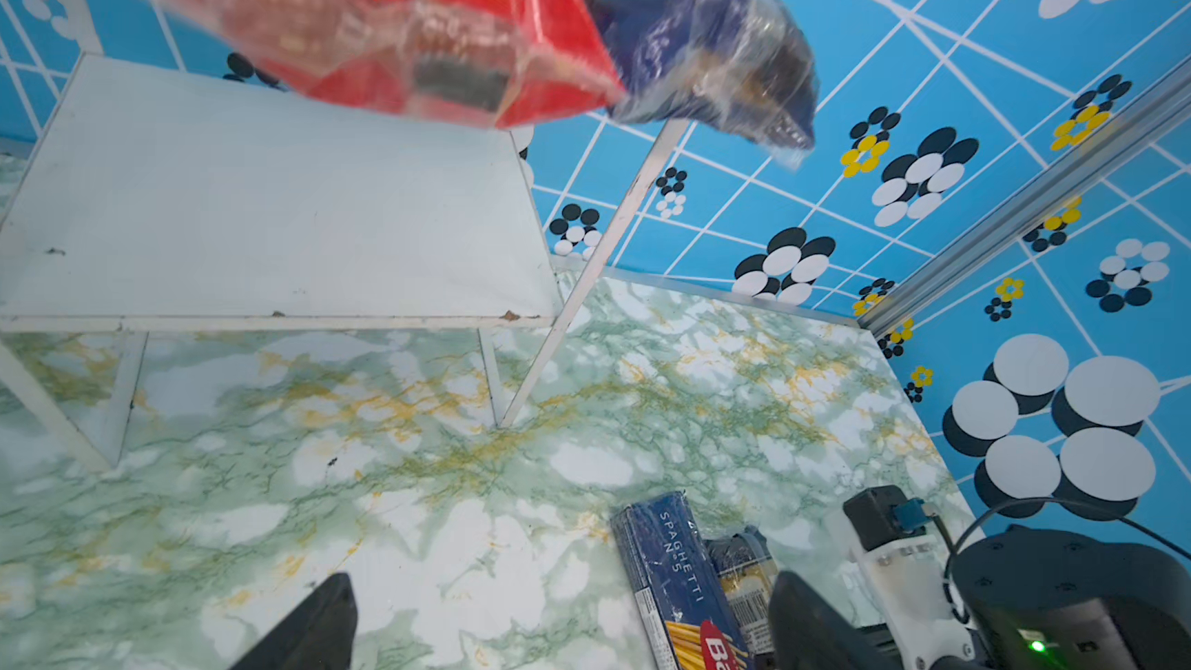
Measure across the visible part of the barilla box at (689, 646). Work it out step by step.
Real size ≈ 7.2 cm
Edge pixels: (655, 658), (738, 631)
Size in pixels = √((738 - 655)² + (658 - 631)²) = 87 px
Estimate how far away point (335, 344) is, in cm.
42.3
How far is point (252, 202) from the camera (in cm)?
27.9
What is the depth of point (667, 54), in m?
0.12
